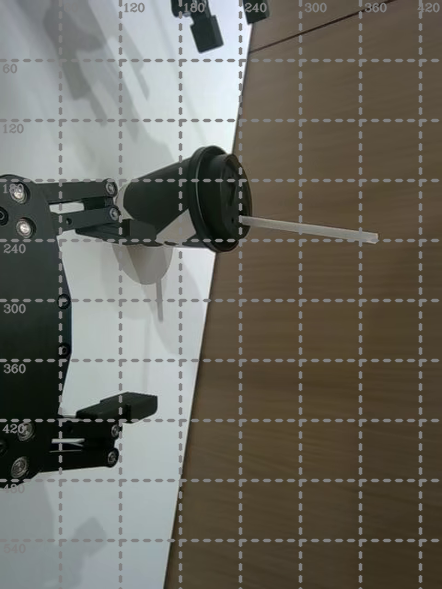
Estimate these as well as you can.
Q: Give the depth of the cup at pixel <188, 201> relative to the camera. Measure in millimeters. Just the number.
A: 290
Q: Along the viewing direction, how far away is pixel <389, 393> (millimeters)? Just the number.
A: 340
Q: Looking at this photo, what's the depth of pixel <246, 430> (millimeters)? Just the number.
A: 395
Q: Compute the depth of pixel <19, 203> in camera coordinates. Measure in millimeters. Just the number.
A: 101
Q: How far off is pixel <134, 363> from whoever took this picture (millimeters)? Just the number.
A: 352
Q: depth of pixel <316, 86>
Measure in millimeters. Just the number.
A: 512
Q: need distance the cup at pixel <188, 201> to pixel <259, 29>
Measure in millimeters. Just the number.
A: 501
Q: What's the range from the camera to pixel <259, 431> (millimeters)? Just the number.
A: 388
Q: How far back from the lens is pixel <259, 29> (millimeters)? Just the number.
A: 610
